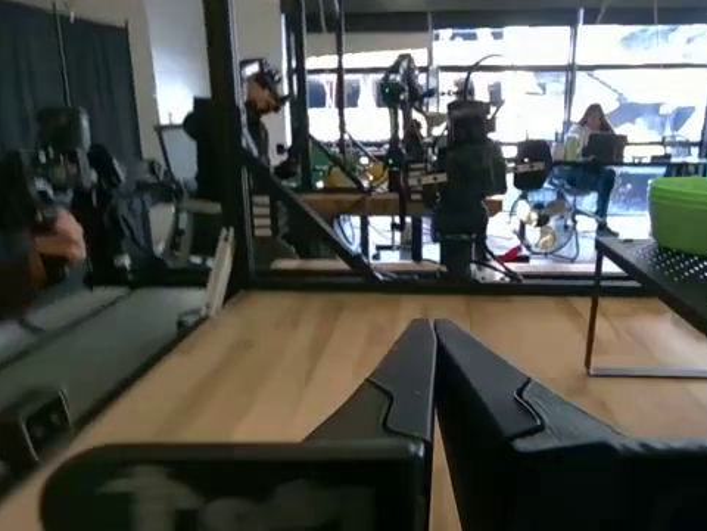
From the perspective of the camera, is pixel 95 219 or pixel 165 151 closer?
pixel 95 219

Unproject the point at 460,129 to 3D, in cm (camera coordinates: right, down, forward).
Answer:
(13.9, -17.6, 60.9)

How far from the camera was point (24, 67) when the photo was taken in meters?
2.810

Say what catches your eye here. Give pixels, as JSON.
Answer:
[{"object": "person", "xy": [61, 235]}]

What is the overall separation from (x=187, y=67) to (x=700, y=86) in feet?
14.442

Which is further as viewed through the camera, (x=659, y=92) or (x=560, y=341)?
(x=659, y=92)

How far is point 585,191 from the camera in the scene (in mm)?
4036

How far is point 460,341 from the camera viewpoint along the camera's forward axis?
91 mm

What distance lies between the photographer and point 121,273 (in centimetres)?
85.9

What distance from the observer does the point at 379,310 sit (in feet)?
2.359

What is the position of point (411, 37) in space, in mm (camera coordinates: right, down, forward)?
(562, -2170, 4519)

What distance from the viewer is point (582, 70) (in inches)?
165.71

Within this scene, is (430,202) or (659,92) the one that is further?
(659,92)

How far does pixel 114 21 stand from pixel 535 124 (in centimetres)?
350.0

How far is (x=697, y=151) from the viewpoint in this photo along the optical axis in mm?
4070

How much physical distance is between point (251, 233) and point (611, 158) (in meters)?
3.879

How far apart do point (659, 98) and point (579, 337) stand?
15.040 feet

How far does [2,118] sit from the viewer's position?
271.5cm
